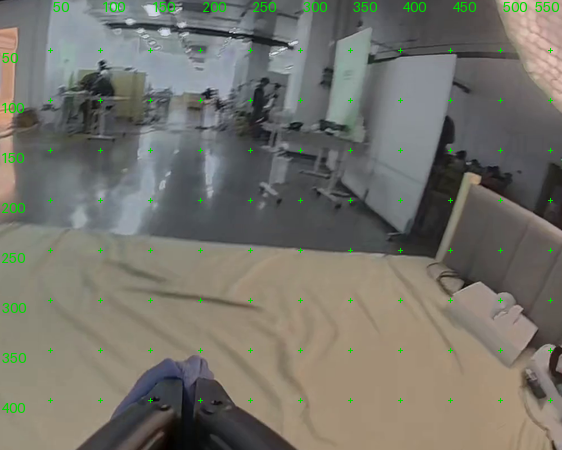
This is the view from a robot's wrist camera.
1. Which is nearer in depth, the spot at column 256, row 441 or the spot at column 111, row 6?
spot at column 256, row 441
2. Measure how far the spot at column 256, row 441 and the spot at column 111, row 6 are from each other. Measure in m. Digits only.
8.40
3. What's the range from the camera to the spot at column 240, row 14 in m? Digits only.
6.45
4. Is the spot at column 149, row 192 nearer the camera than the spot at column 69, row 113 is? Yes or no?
yes
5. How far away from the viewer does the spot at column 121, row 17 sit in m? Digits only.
5.77
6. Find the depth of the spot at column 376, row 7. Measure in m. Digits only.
5.79
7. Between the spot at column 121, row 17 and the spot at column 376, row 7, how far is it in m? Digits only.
5.64
